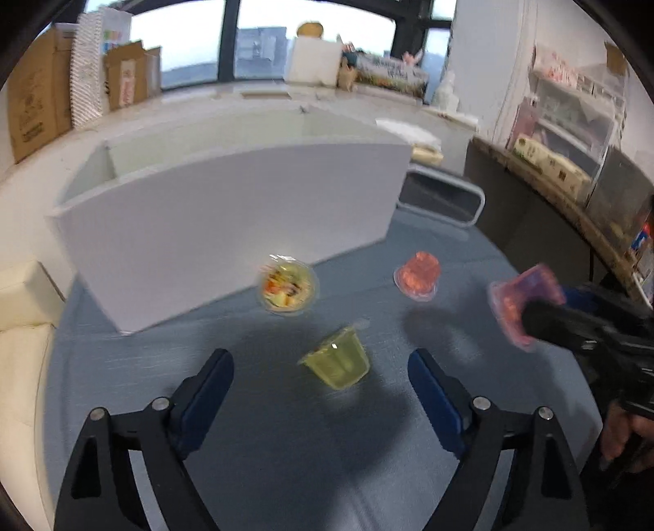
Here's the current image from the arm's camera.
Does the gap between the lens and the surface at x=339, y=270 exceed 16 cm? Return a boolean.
True
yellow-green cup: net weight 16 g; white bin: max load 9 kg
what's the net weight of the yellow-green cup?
The yellow-green cup's net weight is 16 g.
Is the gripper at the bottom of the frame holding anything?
No, its jaws are open and empty.
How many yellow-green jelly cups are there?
Just one
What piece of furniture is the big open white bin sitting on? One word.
Table
